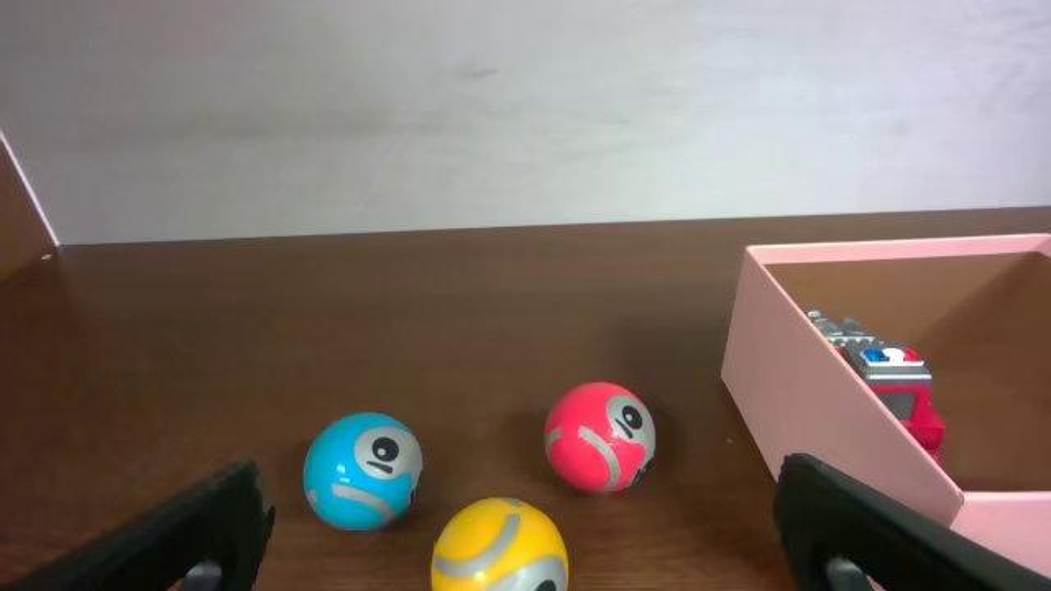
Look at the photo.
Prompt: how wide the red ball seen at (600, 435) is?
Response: 0.056 meters

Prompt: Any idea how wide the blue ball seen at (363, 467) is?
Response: 0.056 meters

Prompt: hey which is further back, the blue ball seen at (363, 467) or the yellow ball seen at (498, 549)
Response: the blue ball

